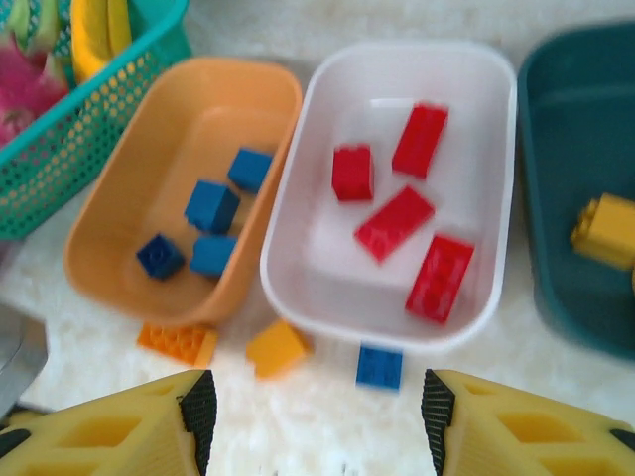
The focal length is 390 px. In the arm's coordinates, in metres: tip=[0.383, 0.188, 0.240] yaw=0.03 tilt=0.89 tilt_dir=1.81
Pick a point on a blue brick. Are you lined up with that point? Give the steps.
Blue brick: pixel (379, 366)
Spot straight below the gripper: (392, 404)
Offset right in the picture: about -0.005 m
Offset up in the picture: about 0.025 m
Picture right, in the arm's axes = (cos(yaw), sin(yaw)) = (cos(0.03), sin(0.03)) = (1.000, 0.030)
Picture up, in the arm's axes = (-sin(yaw), cos(yaw)) = (-0.030, 1.000)
Move = offset right * picture right + offset up * picture up = -0.005 * (1.000, 0.030) + 0.025 * (-0.030, 1.000) = (-0.006, 0.025) m
Goal = tip + move = (0.383, 0.188) + (-0.006, 0.025) = (0.377, 0.213) m
Length of the move = sqrt((-0.006)^2 + 0.025^2) = 0.026 m
Lined up (within 0.02 m)? 0.026 >= 0.02, so no
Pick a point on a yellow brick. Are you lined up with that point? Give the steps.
Yellow brick: pixel (277, 347)
Spot straight below the gripper: (392, 404)
Offset right in the picture: about -0.080 m
Offset up in the picture: about 0.039 m
Picture right, in the arm's axes = (cos(yaw), sin(yaw)) = (cos(0.03), sin(0.03)) = (1.000, 0.030)
Picture up, in the arm's axes = (-sin(yaw), cos(yaw)) = (-0.030, 1.000)
Move = offset right * picture right + offset up * picture up = -0.080 * (1.000, 0.030) + 0.039 * (-0.030, 1.000) = (-0.081, 0.037) m
Goal = tip + move = (0.383, 0.188) + (-0.081, 0.037) = (0.302, 0.225) m
Length of the move = sqrt((-0.081)^2 + 0.037^2) = 0.089 m
Lined up (within 0.02 m)? 0.089 >= 0.02, so no
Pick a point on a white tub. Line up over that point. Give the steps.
White tub: pixel (493, 213)
Spot straight below the gripper: (392, 404)
Offset right in the picture: about 0.085 m
Offset up in the picture: about 0.122 m
Picture right, in the arm's axes = (cos(yaw), sin(yaw)) = (cos(0.03), sin(0.03)) = (1.000, 0.030)
Picture up, in the arm's axes = (-sin(yaw), cos(yaw)) = (-0.030, 1.000)
Move = offset right * picture right + offset up * picture up = 0.085 * (1.000, 0.030) + 0.122 * (-0.030, 1.000) = (0.081, 0.125) m
Goal = tip + move = (0.383, 0.188) + (0.081, 0.125) = (0.464, 0.313) m
Length of the move = sqrt(0.081^2 + 0.125^2) = 0.149 m
Lined up already (within 0.02 m)? 0.149 >= 0.02, so no
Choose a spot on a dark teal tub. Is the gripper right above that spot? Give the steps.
Dark teal tub: pixel (571, 129)
Spot straight below the gripper: (392, 404)
Offset right in the picture: about 0.167 m
Offset up in the picture: about 0.212 m
Picture right, in the arm's axes = (cos(yaw), sin(yaw)) = (cos(0.03), sin(0.03)) = (1.000, 0.030)
Picture up, in the arm's axes = (-sin(yaw), cos(yaw)) = (-0.030, 1.000)
Move = offset right * picture right + offset up * picture up = 0.167 * (1.000, 0.030) + 0.212 * (-0.030, 1.000) = (0.161, 0.217) m
Goal = tip + move = (0.383, 0.188) + (0.161, 0.217) = (0.544, 0.405) m
Length of the move = sqrt(0.161^2 + 0.217^2) = 0.270 m
Lined up (within 0.02 m)? 0.270 >= 0.02, so no
